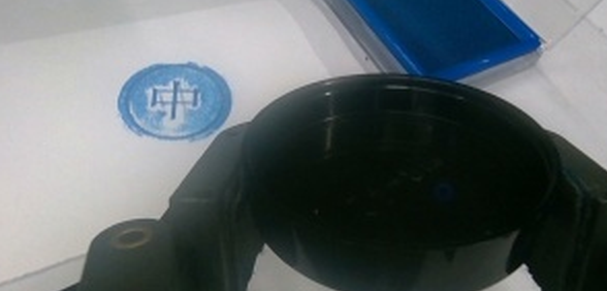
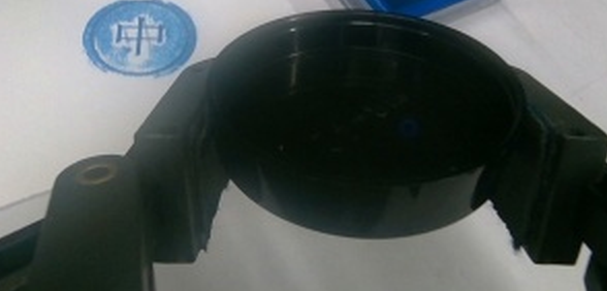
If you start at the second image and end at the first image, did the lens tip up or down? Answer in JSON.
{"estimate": "up"}
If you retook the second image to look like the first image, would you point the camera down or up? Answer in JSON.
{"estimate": "up"}
